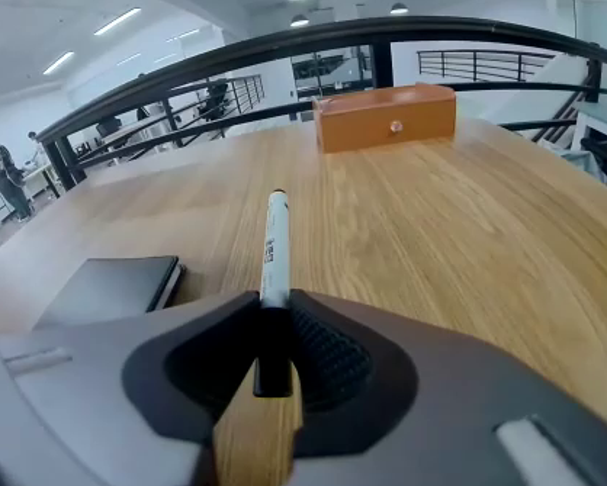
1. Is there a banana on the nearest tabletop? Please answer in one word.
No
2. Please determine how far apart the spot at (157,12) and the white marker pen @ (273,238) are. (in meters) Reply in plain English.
That's roughly 5.82 m.
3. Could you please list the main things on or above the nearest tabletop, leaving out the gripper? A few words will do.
Marker pen, dark notebook-like item, orange-brown box
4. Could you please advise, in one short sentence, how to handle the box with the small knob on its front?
Hold the box steady by its sides and pull the knob gently if you want to try opening it.
